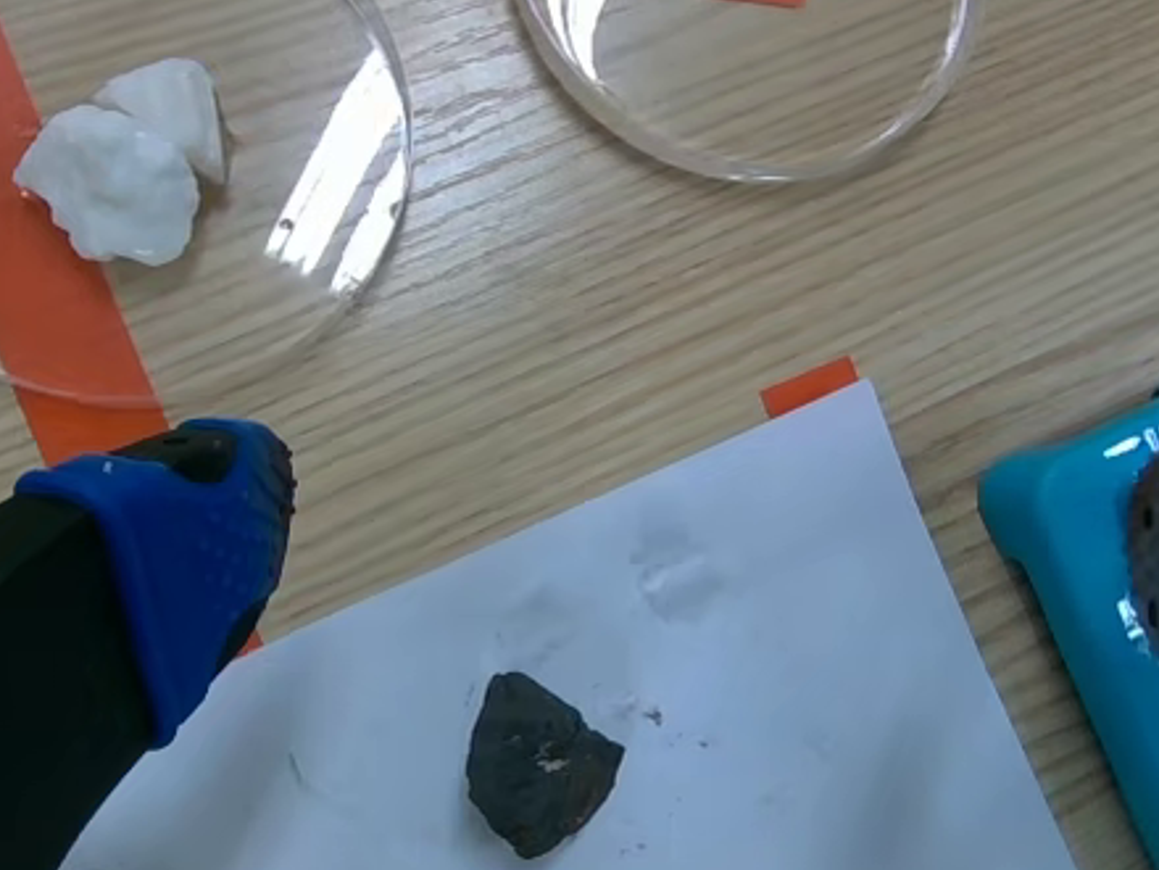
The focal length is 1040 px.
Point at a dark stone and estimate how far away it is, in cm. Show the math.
Position in the image: (541, 771)
Opposite edges: (478, 725), (588, 816)
Apparent span = sqrt((588 - 478)**2 + (816 - 725)**2) = 143 px
True span ~ 2.3 cm
Depth = focal length * true span / apparent span = 1040 * 2.3 / 143 = 16.7 cm
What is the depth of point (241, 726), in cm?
16.8
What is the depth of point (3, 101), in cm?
17.3
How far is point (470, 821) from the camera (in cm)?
17.2
